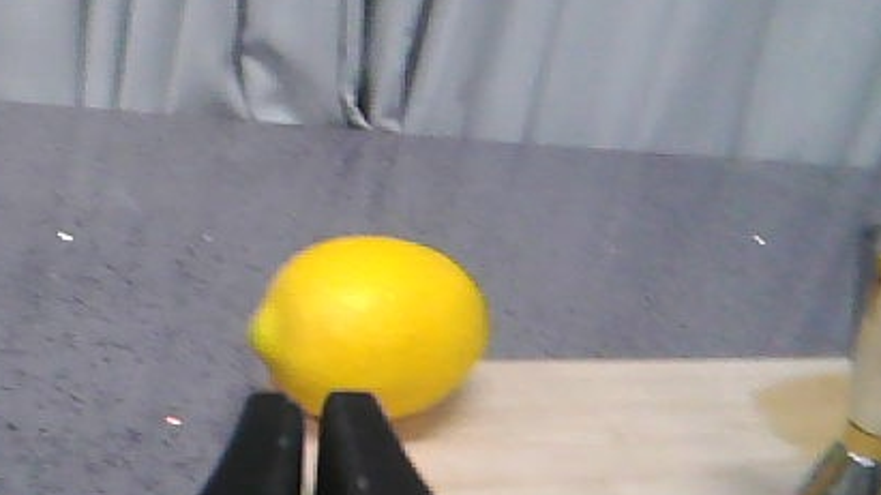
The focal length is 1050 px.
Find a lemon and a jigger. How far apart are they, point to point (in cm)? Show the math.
Lemon: at (369, 324), depth ≈ 34.3 cm
Jigger: at (877, 425), depth ≈ 31.3 cm
Gap across the image ≈ 15.0 cm
Depth gap = 34.3 − 31.3 = 3.0 cm
Total distance = √(gap across the image² + depth gap²) = √(15.0² + 3.0²) = 15.3 cm
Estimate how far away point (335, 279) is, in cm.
35.2
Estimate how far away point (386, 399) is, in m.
0.35
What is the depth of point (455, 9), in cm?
73.9
